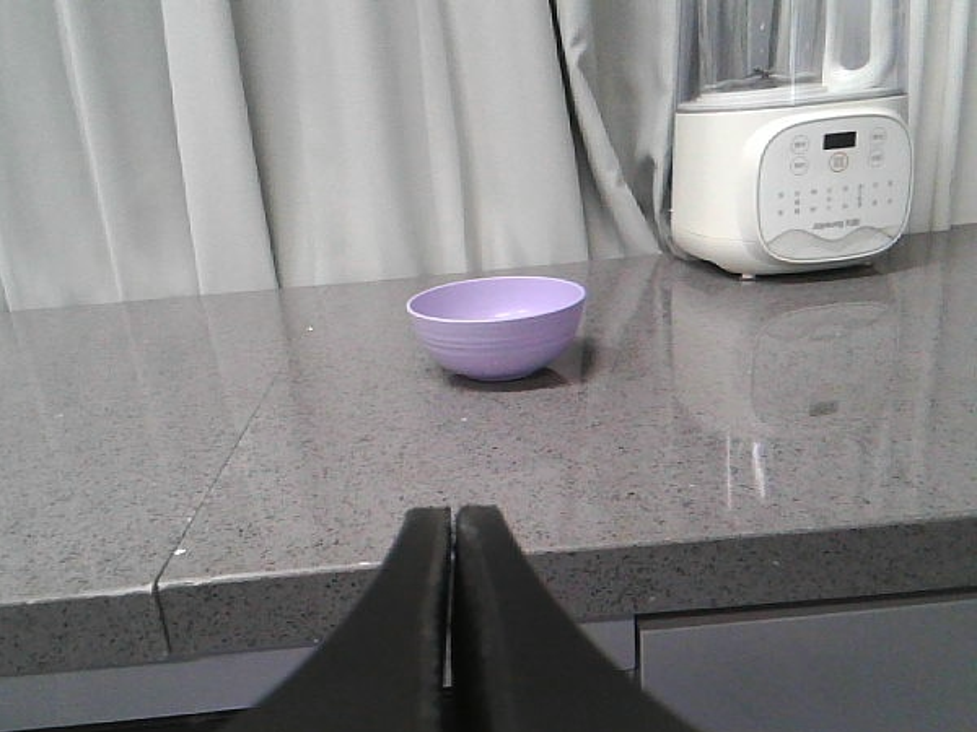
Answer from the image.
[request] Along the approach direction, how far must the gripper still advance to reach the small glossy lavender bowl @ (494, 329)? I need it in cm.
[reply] 42.2 centimeters.
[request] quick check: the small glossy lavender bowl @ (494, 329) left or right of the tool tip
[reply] Right.
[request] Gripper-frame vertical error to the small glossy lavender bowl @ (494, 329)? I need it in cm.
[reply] Down: 10.6 centimeters.
